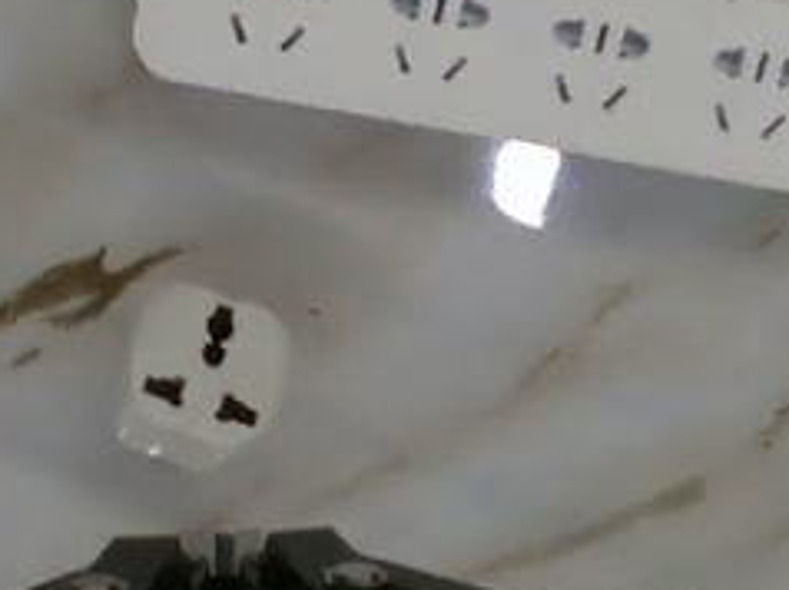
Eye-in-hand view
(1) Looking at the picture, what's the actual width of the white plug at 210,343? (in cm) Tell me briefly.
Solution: To grasp the white plug at 210,343, the gripper must open about 3.9 cm.
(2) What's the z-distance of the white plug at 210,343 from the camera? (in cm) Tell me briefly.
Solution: The distance from the camera to the white plug at 210,343 is 38.1 cm.
